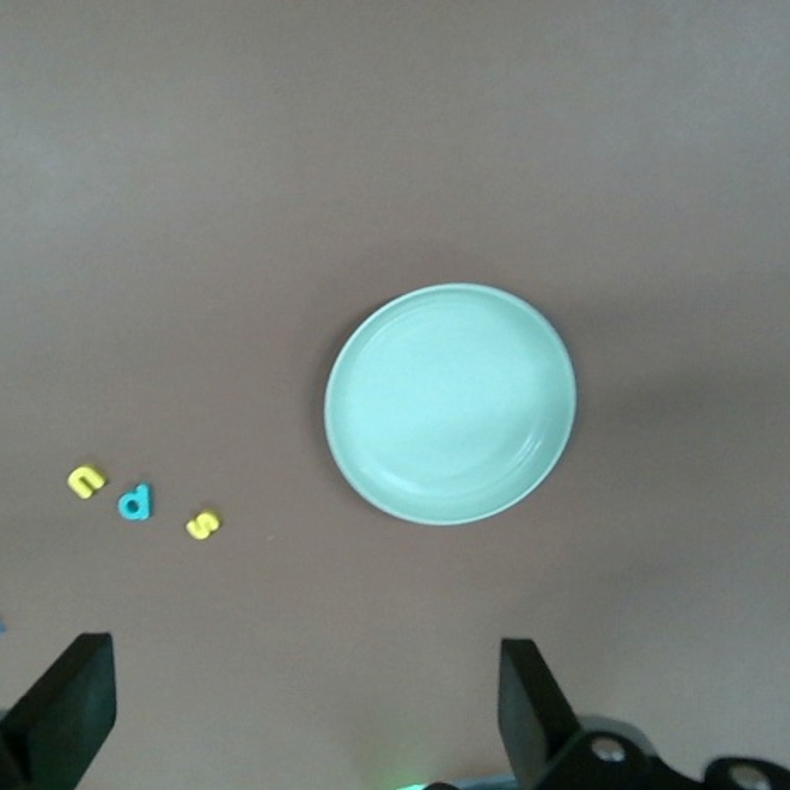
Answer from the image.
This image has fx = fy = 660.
The lateral shift required before the jaws line up with the blue plate located at (449, 410) is 91 mm right.
Along the gripper's pointing direction, the blue plate located at (449, 410) lies ahead of the fingertips by 386 mm.
